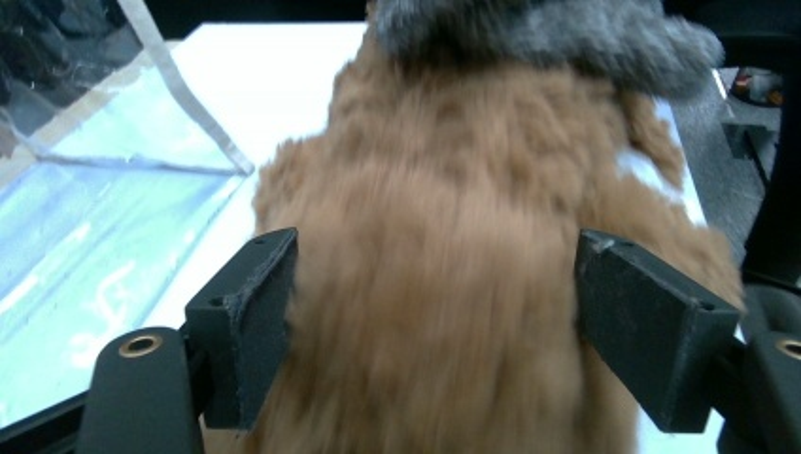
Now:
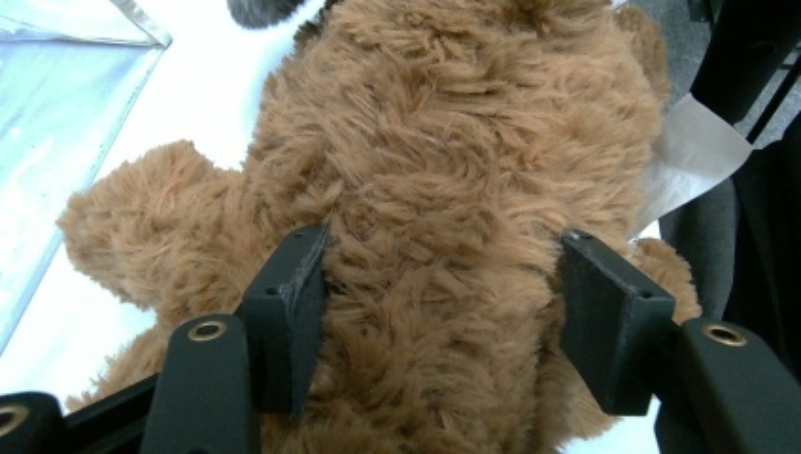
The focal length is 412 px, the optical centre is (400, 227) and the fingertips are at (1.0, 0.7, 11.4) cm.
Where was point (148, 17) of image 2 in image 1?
[238, 151]
